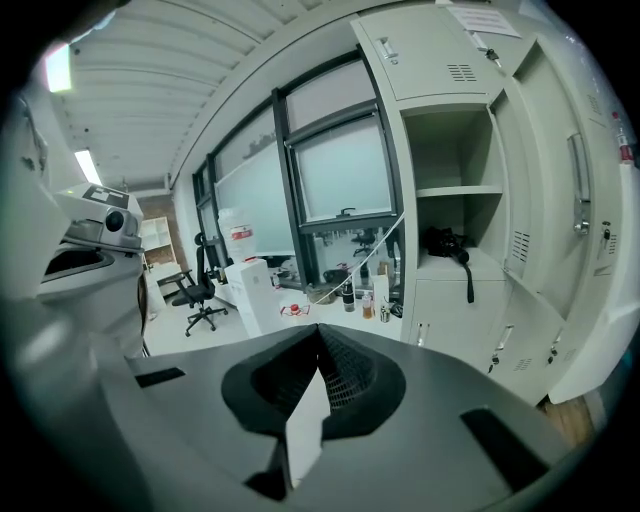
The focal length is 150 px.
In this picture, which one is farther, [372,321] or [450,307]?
[372,321]

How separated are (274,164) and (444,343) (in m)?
1.881

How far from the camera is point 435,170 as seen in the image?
0.553 metres

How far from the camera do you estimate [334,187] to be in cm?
121.8

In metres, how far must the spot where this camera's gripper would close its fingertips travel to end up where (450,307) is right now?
0.458

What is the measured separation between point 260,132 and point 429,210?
1.955m

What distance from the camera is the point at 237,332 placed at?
156.9 centimetres

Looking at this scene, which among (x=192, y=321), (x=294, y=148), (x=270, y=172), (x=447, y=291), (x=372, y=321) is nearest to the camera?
(x=447, y=291)

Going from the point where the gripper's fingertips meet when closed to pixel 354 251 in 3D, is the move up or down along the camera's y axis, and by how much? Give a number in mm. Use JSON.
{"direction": "up", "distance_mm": 74}

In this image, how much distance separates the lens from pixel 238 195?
6.291ft

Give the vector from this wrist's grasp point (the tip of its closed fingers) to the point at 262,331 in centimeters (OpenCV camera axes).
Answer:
(-53.5, 66.9, 115.7)

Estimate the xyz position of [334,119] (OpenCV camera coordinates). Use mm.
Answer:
(107, -1053, 951)

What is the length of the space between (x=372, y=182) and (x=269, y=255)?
1432 mm

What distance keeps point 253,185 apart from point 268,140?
567mm

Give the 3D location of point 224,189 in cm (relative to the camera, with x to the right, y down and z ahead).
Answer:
(-156.1, -104.5, 210.2)

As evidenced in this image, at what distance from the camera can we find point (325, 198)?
1.291 meters

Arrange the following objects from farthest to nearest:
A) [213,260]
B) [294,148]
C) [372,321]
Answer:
1. [213,260]
2. [294,148]
3. [372,321]

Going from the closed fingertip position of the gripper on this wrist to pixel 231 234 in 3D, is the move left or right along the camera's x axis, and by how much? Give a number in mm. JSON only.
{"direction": "left", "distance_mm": 727}

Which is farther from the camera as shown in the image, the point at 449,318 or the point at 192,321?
the point at 192,321

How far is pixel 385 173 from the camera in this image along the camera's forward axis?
0.981 m

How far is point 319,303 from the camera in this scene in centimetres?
133.7

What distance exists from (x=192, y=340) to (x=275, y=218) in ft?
6.269

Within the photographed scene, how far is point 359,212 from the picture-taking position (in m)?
1.173

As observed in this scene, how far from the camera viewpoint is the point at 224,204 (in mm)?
2181

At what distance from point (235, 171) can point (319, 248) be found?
168.8 cm

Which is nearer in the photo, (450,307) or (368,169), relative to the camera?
(450,307)

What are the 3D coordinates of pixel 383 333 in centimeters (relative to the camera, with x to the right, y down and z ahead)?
(40.7, 51.8, 87.6)
